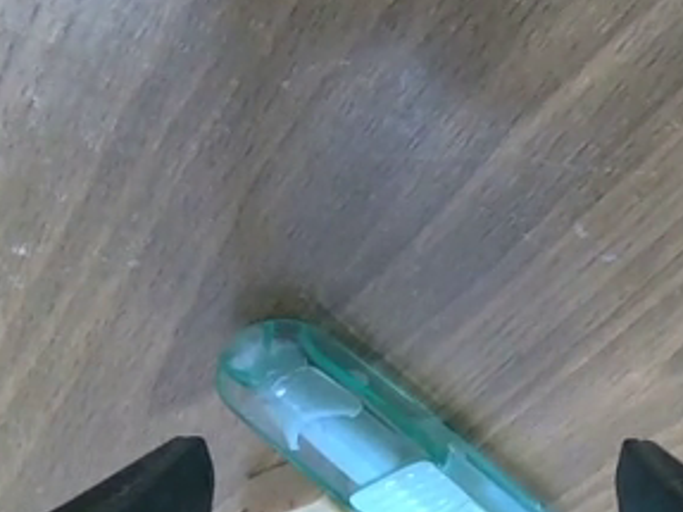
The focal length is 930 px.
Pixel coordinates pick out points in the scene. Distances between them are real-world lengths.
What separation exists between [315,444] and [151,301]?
0.04 metres

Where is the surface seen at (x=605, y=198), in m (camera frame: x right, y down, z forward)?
(0.040, -0.009, 0.138)

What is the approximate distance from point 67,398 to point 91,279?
0.03m

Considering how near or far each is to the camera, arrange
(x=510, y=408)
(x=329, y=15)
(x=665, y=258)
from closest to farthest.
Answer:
(x=329, y=15) < (x=665, y=258) < (x=510, y=408)

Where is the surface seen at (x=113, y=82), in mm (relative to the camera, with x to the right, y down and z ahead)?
(-31, -23, 133)

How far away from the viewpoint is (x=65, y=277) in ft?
0.52

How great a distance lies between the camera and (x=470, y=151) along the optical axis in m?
0.14

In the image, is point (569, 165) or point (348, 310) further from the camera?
point (348, 310)

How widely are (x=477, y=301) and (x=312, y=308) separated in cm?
2.8

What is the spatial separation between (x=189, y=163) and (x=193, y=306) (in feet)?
0.10

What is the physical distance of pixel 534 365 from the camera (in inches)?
6.44

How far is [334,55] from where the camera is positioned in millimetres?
127

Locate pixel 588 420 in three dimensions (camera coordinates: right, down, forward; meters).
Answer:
(0.047, 0.031, 0.172)

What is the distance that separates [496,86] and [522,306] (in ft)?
0.14

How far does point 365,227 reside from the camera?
0.479ft

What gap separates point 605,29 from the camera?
4.74 inches

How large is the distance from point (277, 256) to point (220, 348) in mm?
26

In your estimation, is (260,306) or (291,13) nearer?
(291,13)

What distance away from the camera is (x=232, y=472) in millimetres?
191

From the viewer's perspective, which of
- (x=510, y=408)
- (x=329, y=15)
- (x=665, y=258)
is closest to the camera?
(x=329, y=15)

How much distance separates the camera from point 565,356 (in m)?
0.16

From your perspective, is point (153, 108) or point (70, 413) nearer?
point (153, 108)

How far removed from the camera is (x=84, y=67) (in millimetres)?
132
